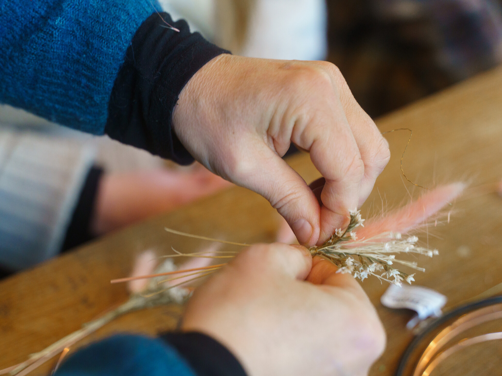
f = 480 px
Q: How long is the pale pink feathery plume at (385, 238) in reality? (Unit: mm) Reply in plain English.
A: Around 90 mm, longest side.
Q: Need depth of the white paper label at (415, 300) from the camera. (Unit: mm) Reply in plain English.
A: It's 257 mm away.
